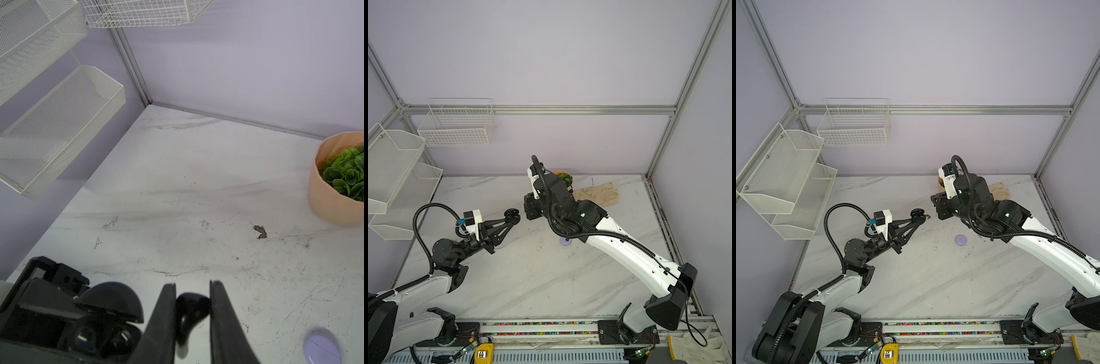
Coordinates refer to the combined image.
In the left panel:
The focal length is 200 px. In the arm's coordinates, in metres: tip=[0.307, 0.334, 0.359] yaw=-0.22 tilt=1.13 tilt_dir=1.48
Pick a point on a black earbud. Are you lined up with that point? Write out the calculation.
Black earbud: pixel (191, 311)
Spot straight below the gripper: (188, 292)
Gap right in the picture: about 0.002 m
Gap up in the picture: about -0.008 m
Picture right, in the arm's axes = (cos(yaw), sin(yaw)) = (cos(-0.22), sin(-0.22)) = (0.976, -0.218)
Picture up, in the arm's axes = (-sin(yaw), cos(yaw)) = (0.218, 0.976)
Move = gap right * picture right + gap up * picture up = 0.002 * (0.976, -0.218) + (-0.008) * (0.218, 0.976) = (0.000, -0.008) m
New position = tip + move = (0.307, 0.334) + (0.000, -0.008) = (0.307, 0.326) m
Length of the move = sqrt(0.000^2 + (-0.008)^2) = 0.008 m
Lined up (within 0.02 m)? 0.008 < 0.02, so yes
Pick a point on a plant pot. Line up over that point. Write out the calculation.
Plant pot: pixel (344, 202)
Spot straight below the gripper: (188, 292)
Gap right in the picture: about 0.190 m
Gap up in the picture: about 0.143 m
Picture right, in the arm's axes = (cos(yaw), sin(yaw)) = (cos(-0.22), sin(-0.22)) = (0.976, -0.218)
Picture up, in the arm's axes = (-sin(yaw), cos(yaw)) = (0.218, 0.976)
Move = gap right * picture right + gap up * picture up = 0.190 * (0.976, -0.218) + 0.143 * (0.218, 0.976) = (0.217, 0.098) m
New position = tip + move = (0.307, 0.334) + (0.217, 0.098) = (0.524, 0.432) m
Length of the move = sqrt(0.217^2 + 0.098^2) = 0.238 m
Lined up already (within 0.02 m)? 0.238 >= 0.02, so no
